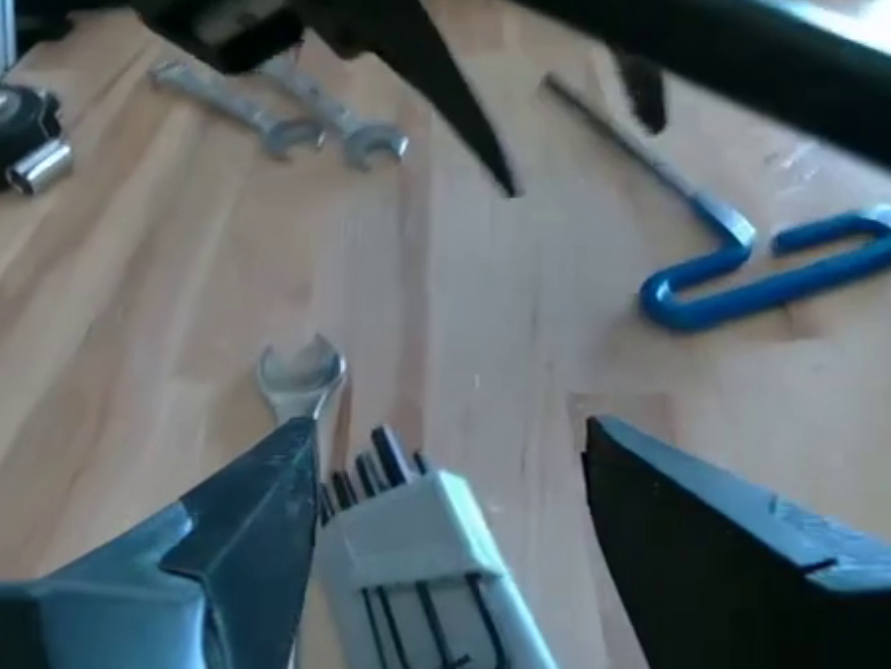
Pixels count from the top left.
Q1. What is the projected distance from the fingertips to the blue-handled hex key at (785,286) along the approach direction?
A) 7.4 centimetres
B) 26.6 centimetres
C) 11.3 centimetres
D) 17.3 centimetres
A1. C)

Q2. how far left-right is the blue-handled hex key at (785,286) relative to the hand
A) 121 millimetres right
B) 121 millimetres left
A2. A)

